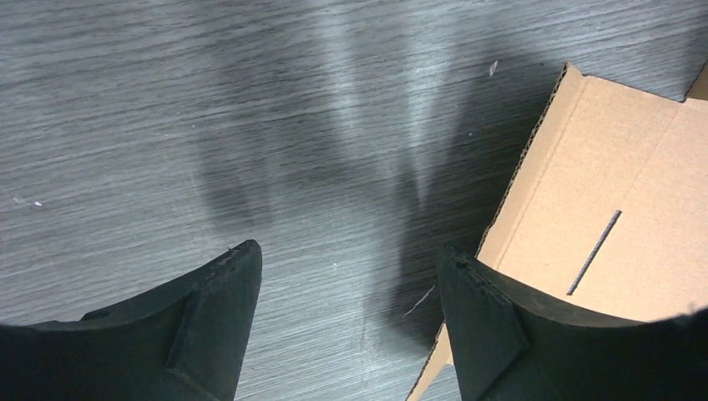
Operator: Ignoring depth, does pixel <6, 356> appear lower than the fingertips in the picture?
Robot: yes
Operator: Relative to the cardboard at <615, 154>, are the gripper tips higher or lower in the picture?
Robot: lower
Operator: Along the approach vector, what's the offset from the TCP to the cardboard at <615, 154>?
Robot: 2.1 inches
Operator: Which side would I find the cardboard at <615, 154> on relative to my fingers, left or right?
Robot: right
